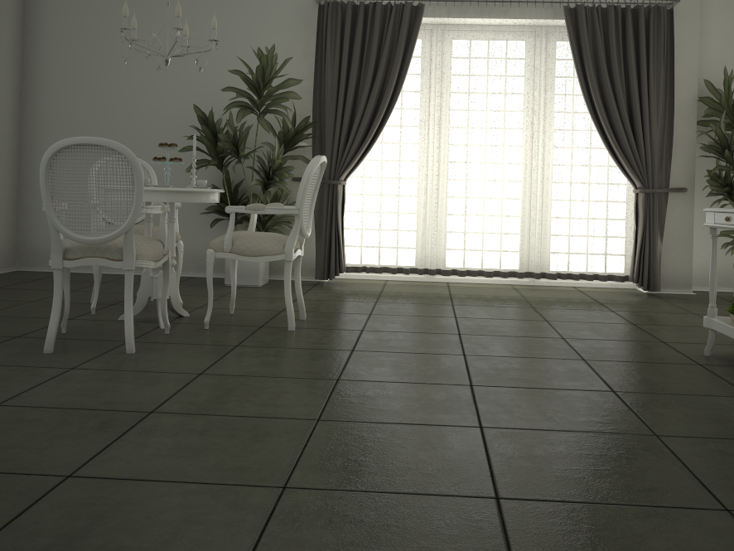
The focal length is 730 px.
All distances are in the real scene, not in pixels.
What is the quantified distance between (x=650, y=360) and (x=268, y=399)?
2073mm

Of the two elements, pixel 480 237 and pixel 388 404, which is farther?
pixel 480 237

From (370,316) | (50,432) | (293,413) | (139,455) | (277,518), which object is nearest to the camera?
(277,518)

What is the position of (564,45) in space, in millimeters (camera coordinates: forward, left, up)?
(6488, -1814, 2107)

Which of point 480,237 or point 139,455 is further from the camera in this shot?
point 480,237

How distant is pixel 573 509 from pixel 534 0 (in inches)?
221

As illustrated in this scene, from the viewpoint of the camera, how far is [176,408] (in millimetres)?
2819

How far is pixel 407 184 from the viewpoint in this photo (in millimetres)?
6757

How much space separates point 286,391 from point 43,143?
5.15 metres

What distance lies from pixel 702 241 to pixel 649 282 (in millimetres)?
940

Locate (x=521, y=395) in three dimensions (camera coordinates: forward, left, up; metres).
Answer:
(3.11, -0.65, -0.50)

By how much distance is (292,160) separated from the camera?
6867 mm

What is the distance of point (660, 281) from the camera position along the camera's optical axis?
6.70 meters

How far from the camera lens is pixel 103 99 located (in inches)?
274

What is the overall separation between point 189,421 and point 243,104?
157 inches

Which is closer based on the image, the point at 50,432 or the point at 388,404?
the point at 50,432

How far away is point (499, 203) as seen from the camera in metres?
6.74

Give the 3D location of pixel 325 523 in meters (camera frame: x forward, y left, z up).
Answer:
(1.89, 0.10, -0.61)

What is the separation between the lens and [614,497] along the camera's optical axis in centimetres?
208

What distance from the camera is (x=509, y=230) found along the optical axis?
667 cm

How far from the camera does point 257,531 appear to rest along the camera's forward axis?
1.84m

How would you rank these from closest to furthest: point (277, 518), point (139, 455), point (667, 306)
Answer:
point (277, 518), point (139, 455), point (667, 306)

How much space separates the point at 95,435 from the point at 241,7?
17.2ft
